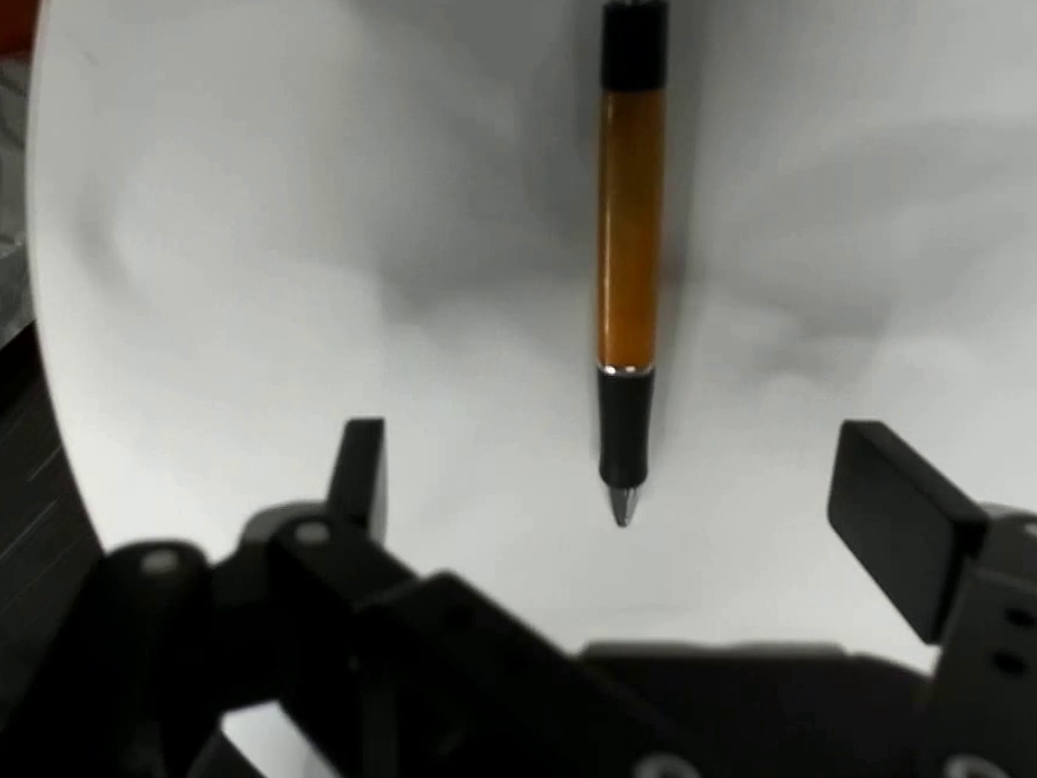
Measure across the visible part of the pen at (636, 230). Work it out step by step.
Physical size ≈ 1.3 cm
Edges: (598, 230), (660, 231)
Size in pixels = √((660 − 598)² + (231 − 230)²) = 62 px
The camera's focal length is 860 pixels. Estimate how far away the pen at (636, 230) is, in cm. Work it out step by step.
Depth = focal length × physical size ÷ size in pixels = 860 × 1.3 ÷ 62 = 18.0 cm
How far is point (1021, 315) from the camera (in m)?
0.179
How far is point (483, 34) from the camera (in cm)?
16.9
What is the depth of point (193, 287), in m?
0.210
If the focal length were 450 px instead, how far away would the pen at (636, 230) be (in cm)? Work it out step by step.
Depth = focal length × physical size ÷ size in pixels = 450 × 1.3 ÷ 62 = 9.4 cm
